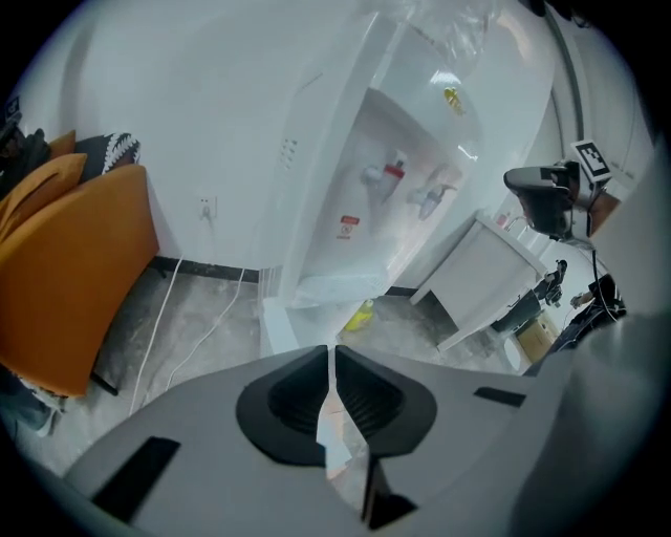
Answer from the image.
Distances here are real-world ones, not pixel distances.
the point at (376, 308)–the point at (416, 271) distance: 39 cm
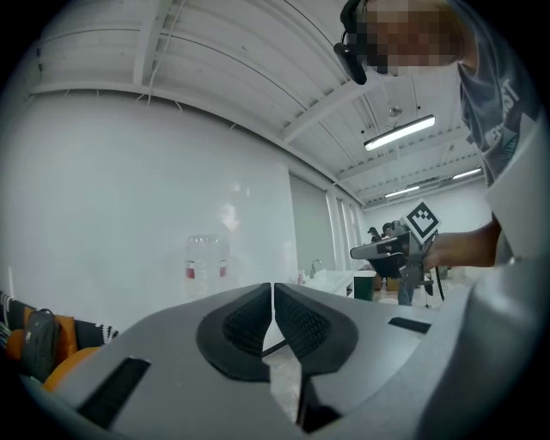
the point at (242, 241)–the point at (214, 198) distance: 50 cm
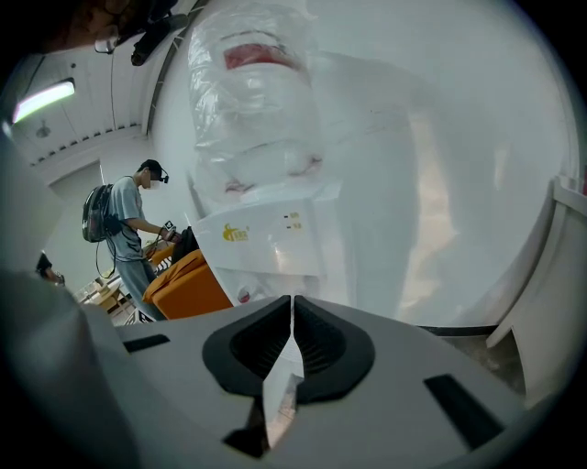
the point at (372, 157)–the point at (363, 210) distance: 17 cm
